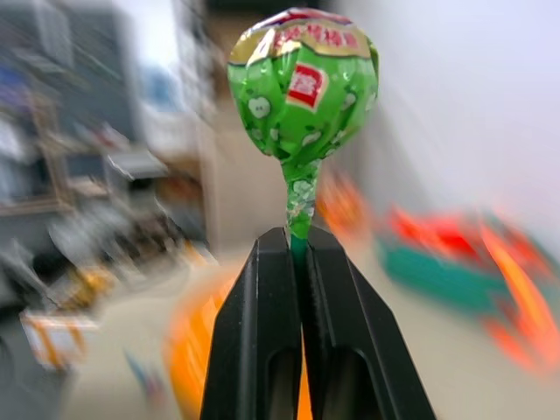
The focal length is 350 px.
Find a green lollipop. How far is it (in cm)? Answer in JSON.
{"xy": [304, 67], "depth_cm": 7.5}
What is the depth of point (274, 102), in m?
0.079
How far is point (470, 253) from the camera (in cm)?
49.7
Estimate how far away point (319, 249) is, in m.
0.078
